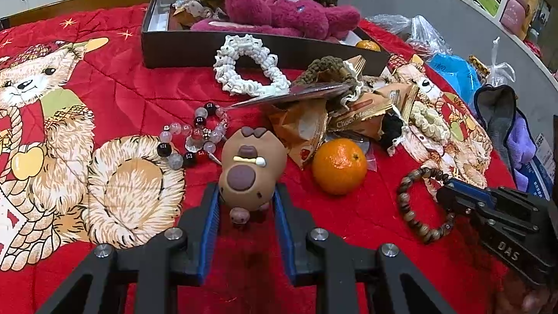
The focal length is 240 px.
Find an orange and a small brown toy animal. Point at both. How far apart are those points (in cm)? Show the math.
Orange: at (339, 163), depth ≈ 13.9 cm
Small brown toy animal: at (253, 159), depth ≈ 11.3 cm
Difference across the image ≈ 5.5 cm
Depth difference = 13.9 − 11.3 = 2.6 cm
Distance = √(difference across the image² + depth difference²) = √(5.5² + 2.6²) = 6.1 cm
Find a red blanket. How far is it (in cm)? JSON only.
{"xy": [247, 312], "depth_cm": 9.1}
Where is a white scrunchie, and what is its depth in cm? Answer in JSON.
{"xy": [236, 46], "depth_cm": 20.8}
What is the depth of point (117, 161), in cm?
13.8
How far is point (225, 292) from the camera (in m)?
0.098
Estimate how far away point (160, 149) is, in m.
0.143
